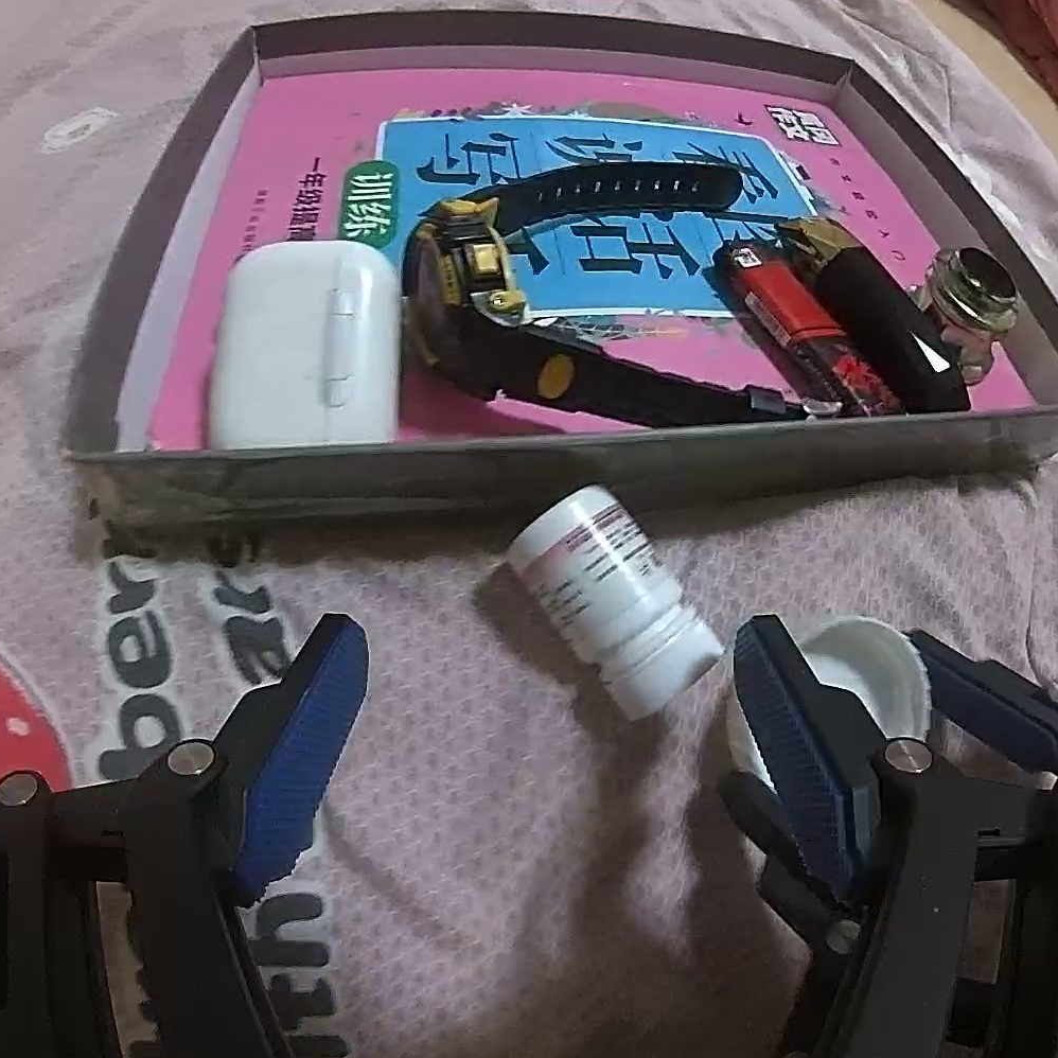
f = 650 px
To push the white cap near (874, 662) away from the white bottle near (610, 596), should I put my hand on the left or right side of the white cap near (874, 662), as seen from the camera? left
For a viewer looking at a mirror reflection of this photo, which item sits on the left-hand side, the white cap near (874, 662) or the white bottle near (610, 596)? the white cap
